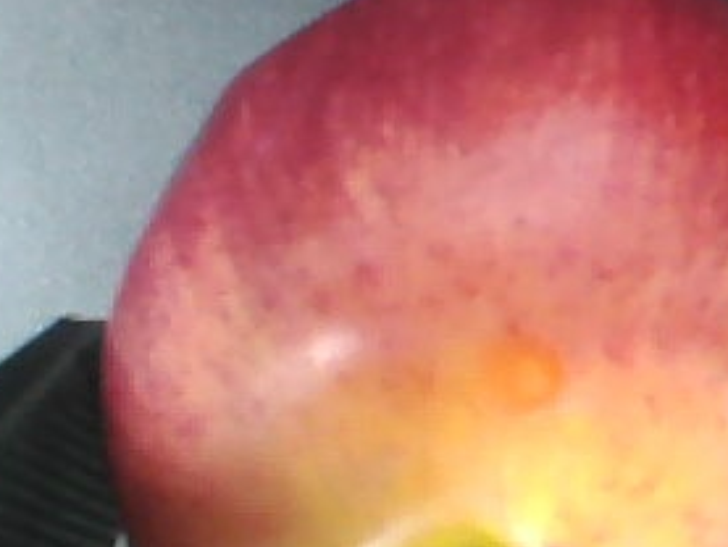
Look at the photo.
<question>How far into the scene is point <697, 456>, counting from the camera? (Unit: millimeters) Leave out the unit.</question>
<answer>91</answer>
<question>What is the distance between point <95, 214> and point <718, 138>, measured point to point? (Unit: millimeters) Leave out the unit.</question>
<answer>87</answer>
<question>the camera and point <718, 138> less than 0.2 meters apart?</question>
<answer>yes</answer>
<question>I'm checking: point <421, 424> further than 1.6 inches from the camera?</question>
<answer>yes</answer>
